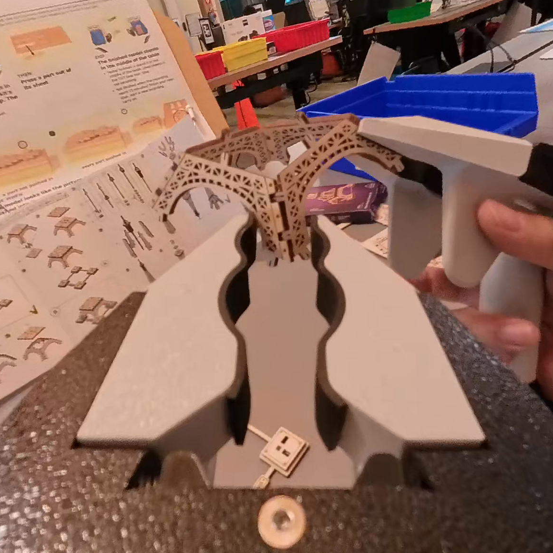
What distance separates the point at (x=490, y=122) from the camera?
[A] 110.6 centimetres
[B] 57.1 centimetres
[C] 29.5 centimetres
[B]

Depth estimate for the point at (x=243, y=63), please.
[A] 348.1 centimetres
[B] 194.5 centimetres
[B]

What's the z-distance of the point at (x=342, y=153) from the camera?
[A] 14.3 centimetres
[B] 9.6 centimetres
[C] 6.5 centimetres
[A]

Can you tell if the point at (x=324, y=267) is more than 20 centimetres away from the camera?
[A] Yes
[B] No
[B]

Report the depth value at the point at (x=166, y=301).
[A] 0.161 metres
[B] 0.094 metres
[B]

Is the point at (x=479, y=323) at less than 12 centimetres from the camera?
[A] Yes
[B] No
[B]

